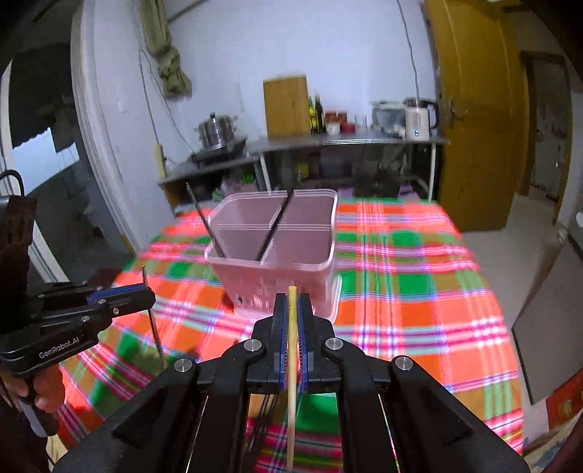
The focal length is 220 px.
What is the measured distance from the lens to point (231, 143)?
4.135ft

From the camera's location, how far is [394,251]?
1.150 ft

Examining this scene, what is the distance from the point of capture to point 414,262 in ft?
1.061

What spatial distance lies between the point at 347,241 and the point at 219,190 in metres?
1.195

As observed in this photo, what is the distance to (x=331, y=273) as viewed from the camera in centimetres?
22.7

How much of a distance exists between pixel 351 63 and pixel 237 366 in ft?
5.644

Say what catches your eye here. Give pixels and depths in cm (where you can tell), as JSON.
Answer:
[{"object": "pale wooden chopstick", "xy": [292, 364]}, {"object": "kettle", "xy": [416, 118], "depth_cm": 92.1}, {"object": "yellow door", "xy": [480, 120]}, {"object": "pink divided basket", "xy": [276, 269], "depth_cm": 22.0}]

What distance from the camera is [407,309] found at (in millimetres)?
260

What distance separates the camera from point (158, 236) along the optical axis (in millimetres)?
555

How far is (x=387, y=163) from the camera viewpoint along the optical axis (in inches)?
54.33

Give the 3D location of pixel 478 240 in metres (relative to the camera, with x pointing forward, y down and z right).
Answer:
(1.245, -0.031, 1.424)

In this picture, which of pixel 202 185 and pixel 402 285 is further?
pixel 202 185

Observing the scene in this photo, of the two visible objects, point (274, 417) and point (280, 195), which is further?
point (280, 195)

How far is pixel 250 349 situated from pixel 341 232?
36.7 cm

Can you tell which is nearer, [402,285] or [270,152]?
[402,285]

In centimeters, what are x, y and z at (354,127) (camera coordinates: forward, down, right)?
(130.8, -78.4, 43.1)

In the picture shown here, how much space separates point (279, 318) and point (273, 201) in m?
0.207

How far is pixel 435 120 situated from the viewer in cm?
91.1
